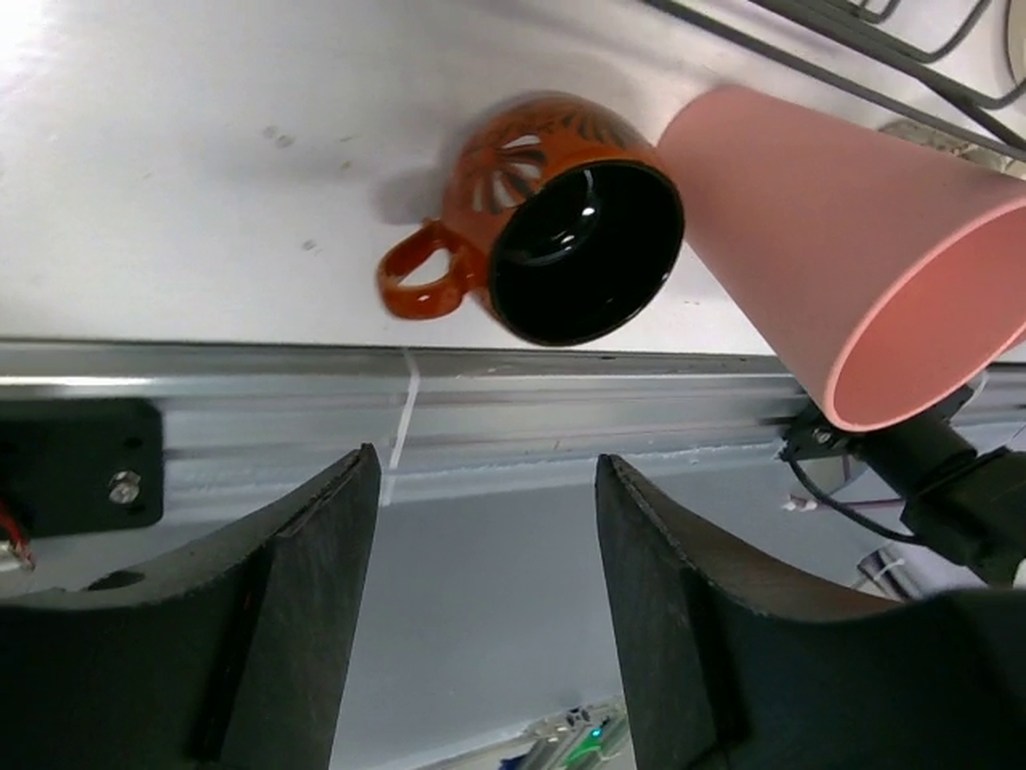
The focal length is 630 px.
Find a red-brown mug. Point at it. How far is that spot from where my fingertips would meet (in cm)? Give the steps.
Where the fingertips would meet: at (485, 464), depth ≈ 14.9 cm
Red-brown mug: at (561, 223), depth ≈ 24.4 cm
Ahead = object depth − fingertip depth = 24.4 − 14.9 = 9.5 cm
Right of the fingertips ≈ 2.6 cm
Down from the fingertips ≈ -8.2 cm
Total distance = √(ahead² + right² + down²) = √(9.5² + 2.6² + (-8.2)²) = 12.8 cm
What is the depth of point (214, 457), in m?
0.279
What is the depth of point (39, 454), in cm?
23.7
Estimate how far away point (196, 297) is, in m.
0.228
